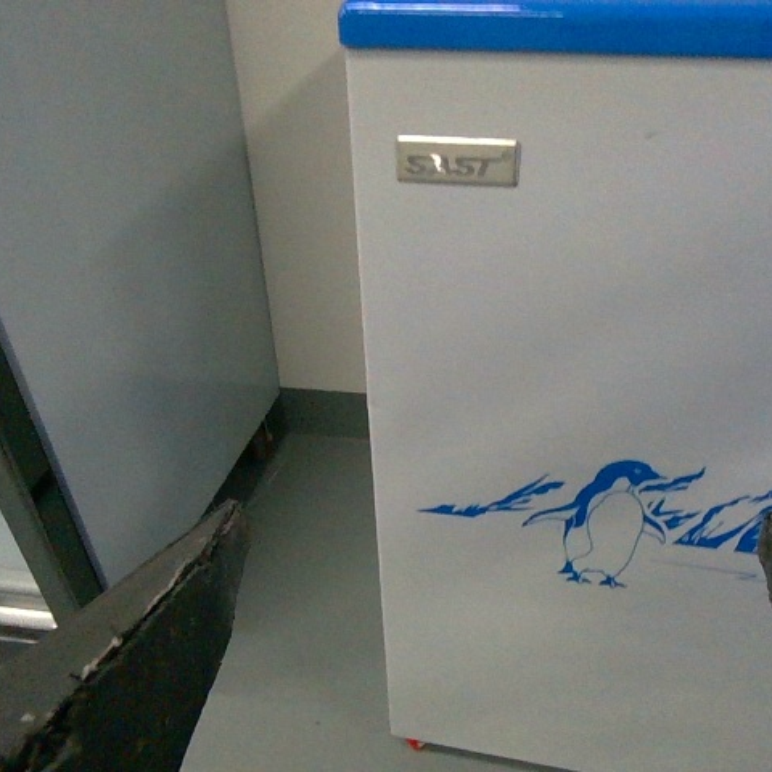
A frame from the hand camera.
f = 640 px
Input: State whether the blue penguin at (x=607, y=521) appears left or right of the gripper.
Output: Right
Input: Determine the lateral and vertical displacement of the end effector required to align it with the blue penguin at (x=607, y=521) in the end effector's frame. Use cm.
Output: Right by 11.4 centimetres and down by 25.5 centimetres
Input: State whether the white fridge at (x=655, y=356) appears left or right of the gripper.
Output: Right
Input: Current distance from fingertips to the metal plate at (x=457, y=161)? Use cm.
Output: 29.8 centimetres
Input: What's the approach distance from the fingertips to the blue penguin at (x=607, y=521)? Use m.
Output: 0.294 metres
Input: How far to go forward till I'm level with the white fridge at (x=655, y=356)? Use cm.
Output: 28.7 centimetres
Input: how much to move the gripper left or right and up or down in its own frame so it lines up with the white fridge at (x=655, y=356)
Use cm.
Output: Right by 12.5 centimetres and down by 11.2 centimetres
